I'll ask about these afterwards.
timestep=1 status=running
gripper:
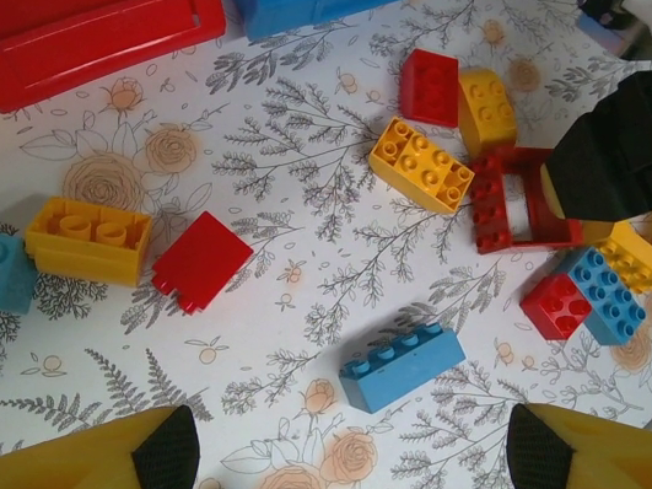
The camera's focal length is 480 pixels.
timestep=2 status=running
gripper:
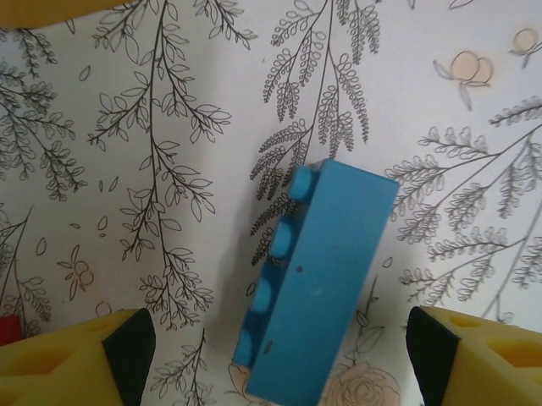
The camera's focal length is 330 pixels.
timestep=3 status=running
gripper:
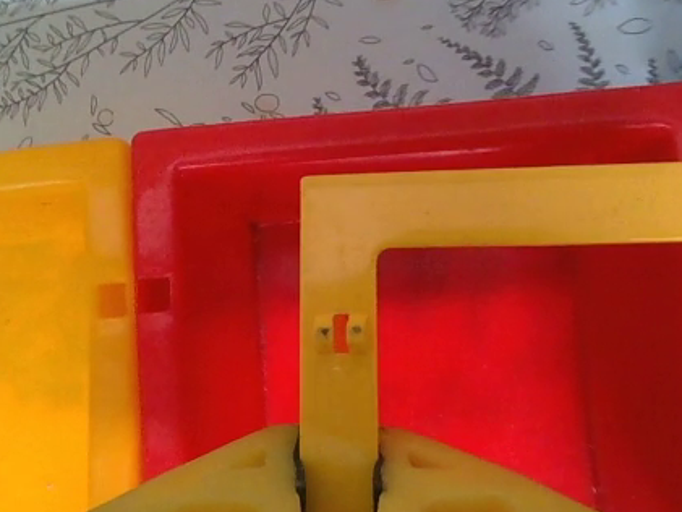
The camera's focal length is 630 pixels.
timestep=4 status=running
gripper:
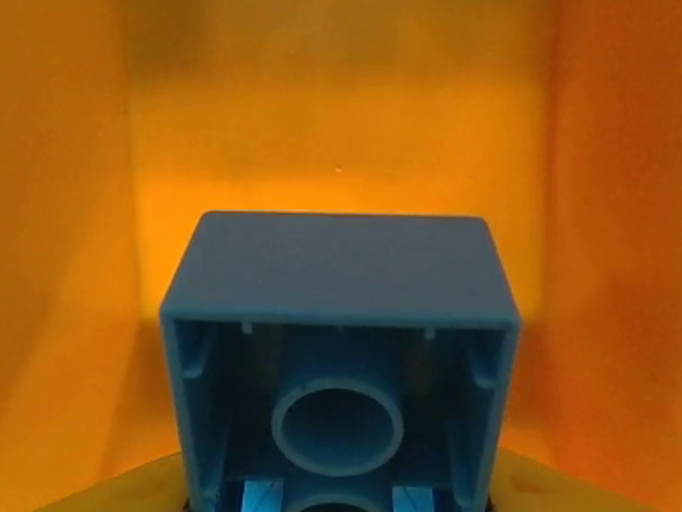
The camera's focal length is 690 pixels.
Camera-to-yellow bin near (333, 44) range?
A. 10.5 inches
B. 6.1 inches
B.
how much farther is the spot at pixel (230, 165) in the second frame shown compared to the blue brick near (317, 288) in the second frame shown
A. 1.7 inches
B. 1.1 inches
B.
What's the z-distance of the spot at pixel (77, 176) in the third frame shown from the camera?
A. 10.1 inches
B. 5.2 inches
B.
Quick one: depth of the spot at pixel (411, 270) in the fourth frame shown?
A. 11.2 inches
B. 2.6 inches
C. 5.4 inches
B.
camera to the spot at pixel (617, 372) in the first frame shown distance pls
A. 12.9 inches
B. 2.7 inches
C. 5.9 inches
A.
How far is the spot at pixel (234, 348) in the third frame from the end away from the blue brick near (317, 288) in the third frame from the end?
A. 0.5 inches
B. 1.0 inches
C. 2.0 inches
C.
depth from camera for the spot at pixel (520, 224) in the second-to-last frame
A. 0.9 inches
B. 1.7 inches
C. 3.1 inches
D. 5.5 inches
C.
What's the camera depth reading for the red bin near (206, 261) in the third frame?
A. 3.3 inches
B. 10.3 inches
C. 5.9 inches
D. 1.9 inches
C.
